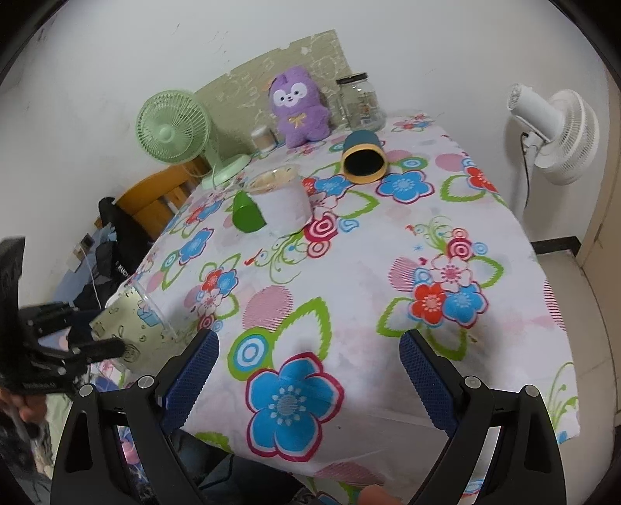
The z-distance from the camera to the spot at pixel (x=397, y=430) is 123 millimetres.
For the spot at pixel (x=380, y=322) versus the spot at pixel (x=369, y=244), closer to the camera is the spot at pixel (x=380, y=322).
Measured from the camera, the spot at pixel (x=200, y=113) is 443 millimetres away.
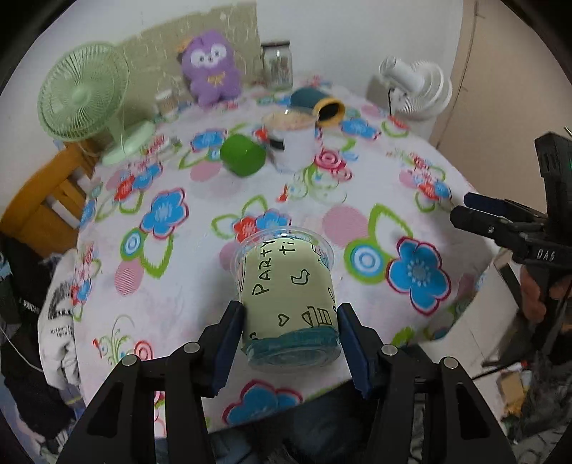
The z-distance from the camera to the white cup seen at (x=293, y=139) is 252 millimetres.
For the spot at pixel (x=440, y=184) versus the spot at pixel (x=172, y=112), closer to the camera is the spot at pixel (x=440, y=184).
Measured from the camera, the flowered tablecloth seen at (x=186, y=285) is 228 millimetres away.
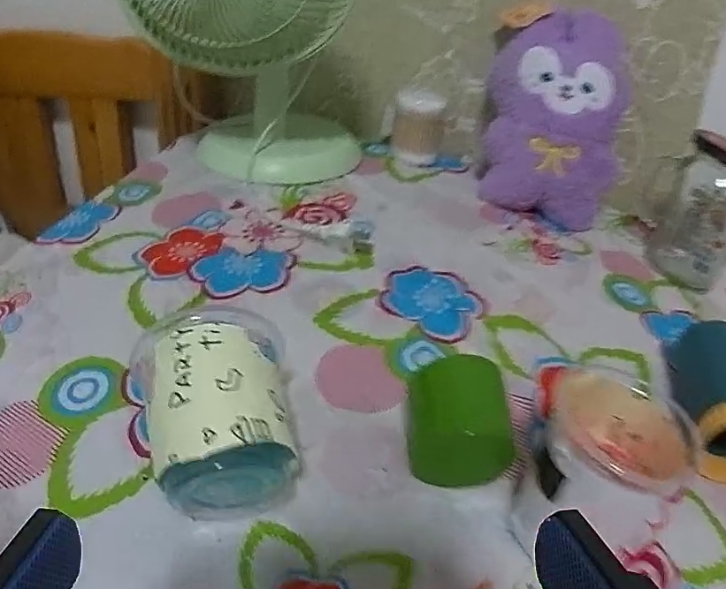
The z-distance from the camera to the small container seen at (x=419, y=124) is 557 millimetres.
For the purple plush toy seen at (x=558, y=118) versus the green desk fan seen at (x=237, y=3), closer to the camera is the green desk fan.
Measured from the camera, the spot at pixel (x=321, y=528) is 229 millimetres away.
